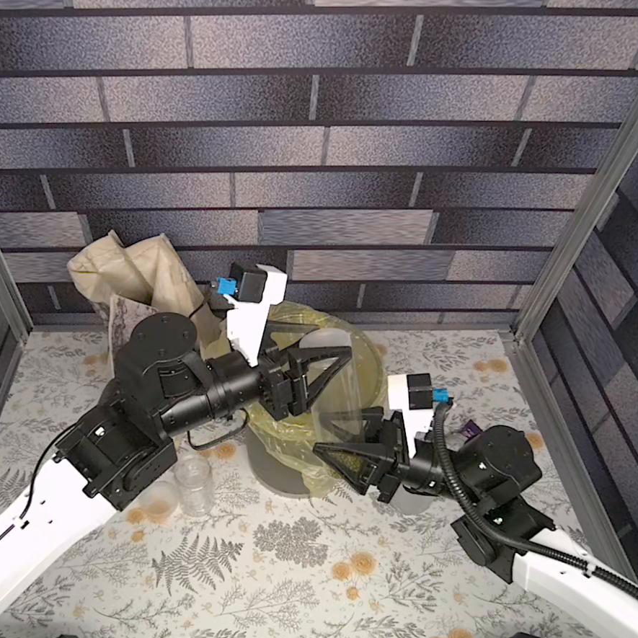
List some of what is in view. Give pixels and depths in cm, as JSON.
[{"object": "small clear bean jar", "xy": [197, 495], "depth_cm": 93.9}, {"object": "grey trash bin base", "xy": [290, 477], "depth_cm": 72.5}]
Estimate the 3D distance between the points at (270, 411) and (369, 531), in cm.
50.2
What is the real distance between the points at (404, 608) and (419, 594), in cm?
3.7
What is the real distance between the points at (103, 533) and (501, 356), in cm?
92.9
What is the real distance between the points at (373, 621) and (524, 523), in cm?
35.6
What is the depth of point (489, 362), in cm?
117.1
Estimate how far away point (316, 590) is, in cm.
85.5
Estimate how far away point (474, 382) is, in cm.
113.7
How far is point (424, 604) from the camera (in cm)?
84.5
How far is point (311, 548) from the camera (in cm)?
90.4
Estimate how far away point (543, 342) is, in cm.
122.0
